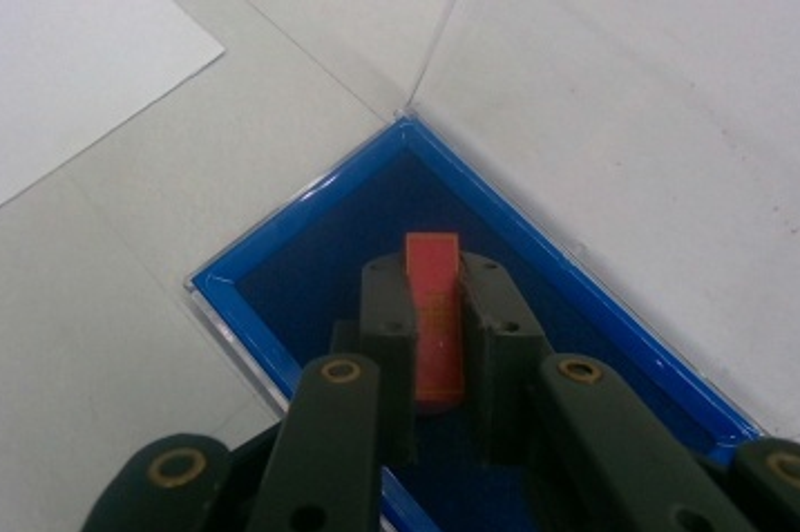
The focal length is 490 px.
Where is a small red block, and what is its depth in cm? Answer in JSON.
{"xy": [432, 307], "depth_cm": 9.7}
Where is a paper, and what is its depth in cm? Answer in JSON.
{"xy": [23, 101], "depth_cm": 17.0}
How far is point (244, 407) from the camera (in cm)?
13.7
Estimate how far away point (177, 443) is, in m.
0.061
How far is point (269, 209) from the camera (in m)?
0.158
